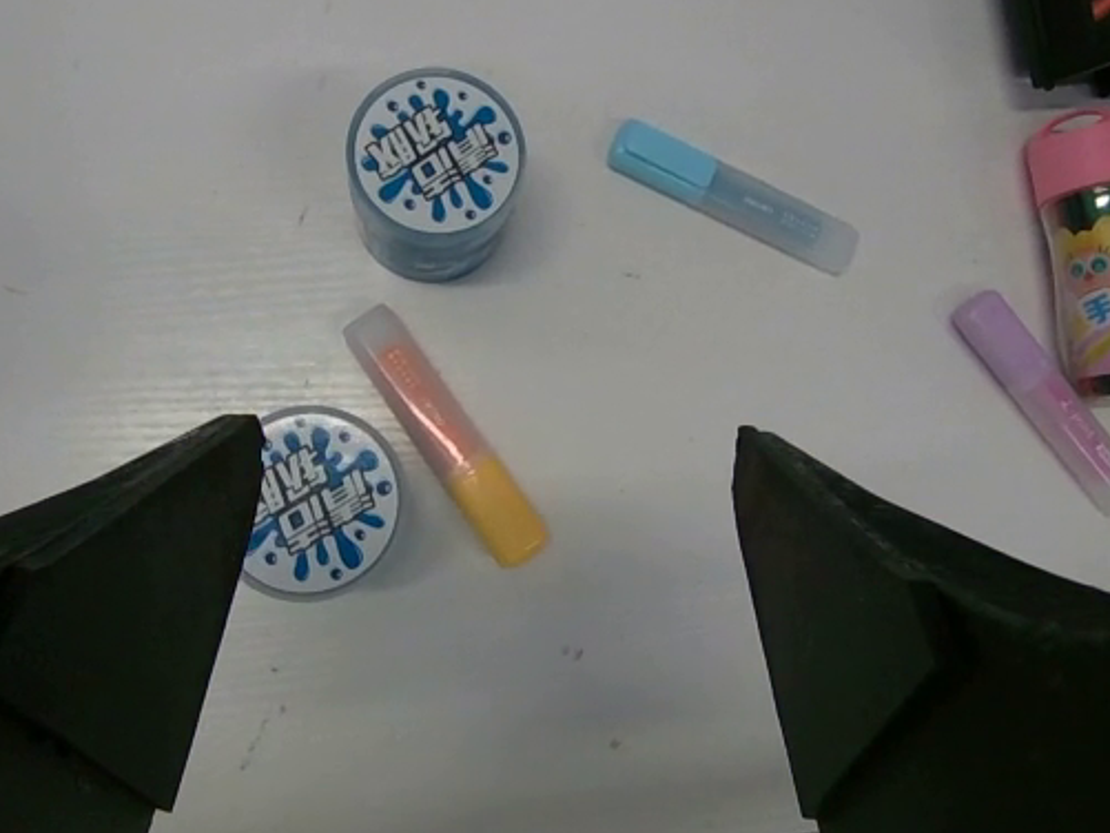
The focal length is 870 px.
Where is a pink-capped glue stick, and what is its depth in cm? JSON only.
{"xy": [982, 320], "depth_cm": 38.4}
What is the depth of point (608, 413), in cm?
37.0
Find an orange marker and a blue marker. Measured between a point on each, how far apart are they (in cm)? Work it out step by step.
Orange marker: at (506, 519), depth ~ 34.1 cm
Blue marker: at (652, 158), depth ~ 37.4 cm
Offset in the image plane ~ 16.1 cm
Depth offset = 37.4 - 34.1 = 3.3 cm
Total distance = sqrt(offset in the image plane**2 + depth offset**2) = sqrt(16.1**2 + 3.3**2) = 16.4 cm
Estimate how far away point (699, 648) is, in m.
0.361
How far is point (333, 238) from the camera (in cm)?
36.6
